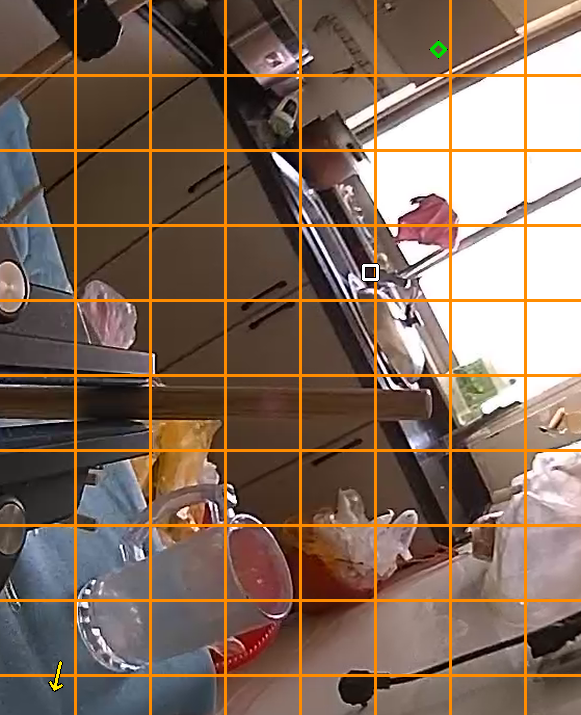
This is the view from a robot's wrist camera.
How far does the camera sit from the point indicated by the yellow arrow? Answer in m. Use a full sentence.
From where the picture was taken, the point indicated by the yellow arrow is about 0.38 m away.
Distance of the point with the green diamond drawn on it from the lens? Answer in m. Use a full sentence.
The picture puts the point with the green diamond drawn on it at a depth of 2.02 m.
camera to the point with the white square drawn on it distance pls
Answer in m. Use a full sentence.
The estimated depth of the point with the white square drawn on it from the camera is 2.01 m.
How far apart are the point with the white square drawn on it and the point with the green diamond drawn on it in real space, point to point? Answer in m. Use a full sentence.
The estimated distance from the point with the green diamond drawn on it to the point with the white square drawn on it is 0.86 m.
